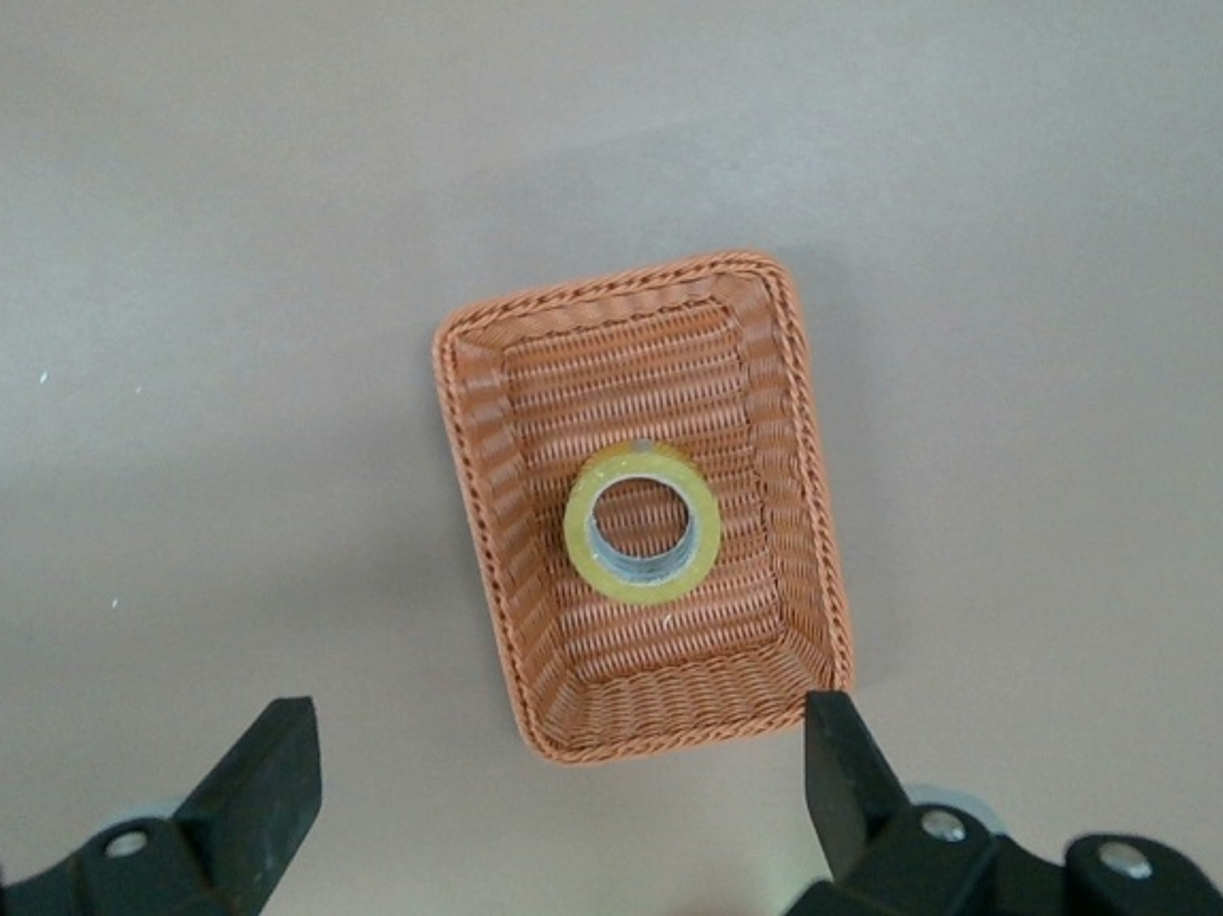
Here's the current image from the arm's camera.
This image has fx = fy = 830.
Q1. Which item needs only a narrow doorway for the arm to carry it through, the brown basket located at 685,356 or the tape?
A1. The tape

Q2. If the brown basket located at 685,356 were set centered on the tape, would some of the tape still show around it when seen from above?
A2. No

